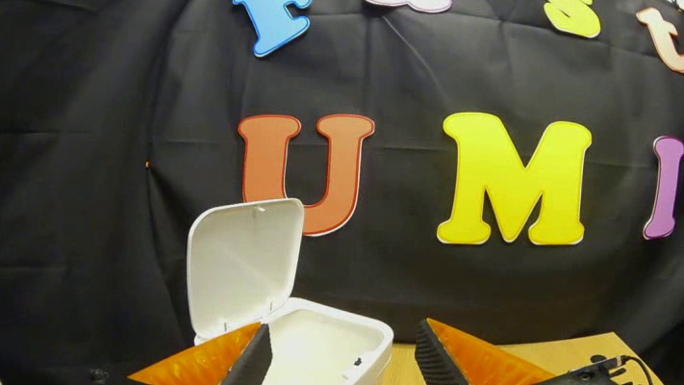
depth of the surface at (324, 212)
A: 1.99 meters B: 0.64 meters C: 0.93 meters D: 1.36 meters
B

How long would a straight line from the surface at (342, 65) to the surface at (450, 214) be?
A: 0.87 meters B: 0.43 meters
B

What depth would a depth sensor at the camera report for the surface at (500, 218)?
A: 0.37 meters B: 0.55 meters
B

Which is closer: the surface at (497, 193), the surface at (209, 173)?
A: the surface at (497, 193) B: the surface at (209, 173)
A

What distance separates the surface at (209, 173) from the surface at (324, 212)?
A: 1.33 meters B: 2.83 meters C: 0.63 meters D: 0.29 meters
D

